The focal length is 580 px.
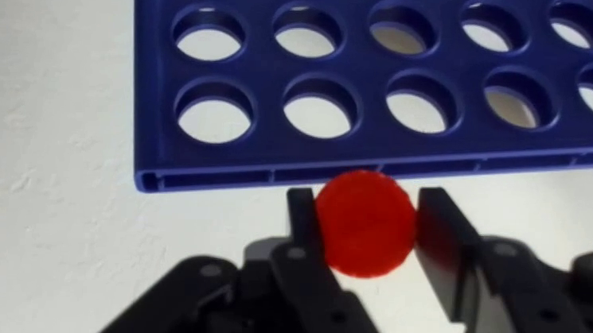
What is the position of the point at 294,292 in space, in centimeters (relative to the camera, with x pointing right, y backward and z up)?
(0.0, -10.6, -2.3)

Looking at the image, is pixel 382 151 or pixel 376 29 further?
pixel 376 29

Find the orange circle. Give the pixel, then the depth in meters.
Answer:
(366, 230), 0.163 meters

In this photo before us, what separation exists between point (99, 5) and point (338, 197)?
0.747 ft

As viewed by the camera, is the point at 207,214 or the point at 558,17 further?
the point at 207,214

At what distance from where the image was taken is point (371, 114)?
19.2cm

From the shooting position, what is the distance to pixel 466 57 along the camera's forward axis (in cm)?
20.8

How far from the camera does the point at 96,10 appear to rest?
32.3 cm

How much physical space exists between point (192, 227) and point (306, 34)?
0.14m

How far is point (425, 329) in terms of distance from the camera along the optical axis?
43.1cm

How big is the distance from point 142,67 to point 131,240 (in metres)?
0.12

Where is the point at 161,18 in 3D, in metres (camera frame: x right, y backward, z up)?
(-0.047, -0.197, 0.051)

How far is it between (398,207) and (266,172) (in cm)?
4.4

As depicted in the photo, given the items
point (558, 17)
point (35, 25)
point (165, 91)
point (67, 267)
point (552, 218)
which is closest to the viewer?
point (165, 91)

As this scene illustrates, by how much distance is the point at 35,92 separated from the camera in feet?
0.92

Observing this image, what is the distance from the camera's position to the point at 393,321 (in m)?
0.41

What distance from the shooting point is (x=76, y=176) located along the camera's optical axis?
27.9cm

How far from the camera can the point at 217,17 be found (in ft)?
0.68
